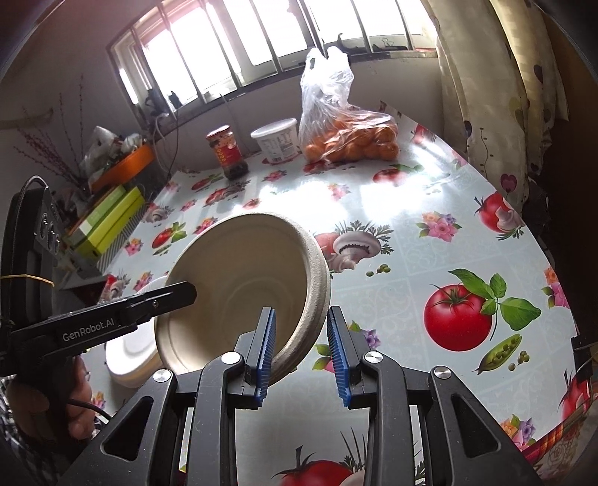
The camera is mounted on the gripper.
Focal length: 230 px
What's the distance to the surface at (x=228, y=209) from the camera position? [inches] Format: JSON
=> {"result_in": 17.1}
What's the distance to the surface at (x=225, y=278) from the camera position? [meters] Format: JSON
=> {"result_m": 0.183}
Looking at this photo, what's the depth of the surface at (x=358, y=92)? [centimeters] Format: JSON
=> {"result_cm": 53.9}
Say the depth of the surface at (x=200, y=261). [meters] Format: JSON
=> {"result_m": 0.177}
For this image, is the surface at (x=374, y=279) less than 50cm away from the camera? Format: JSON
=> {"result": true}
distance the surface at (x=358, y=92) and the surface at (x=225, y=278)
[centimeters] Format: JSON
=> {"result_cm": 65.6}
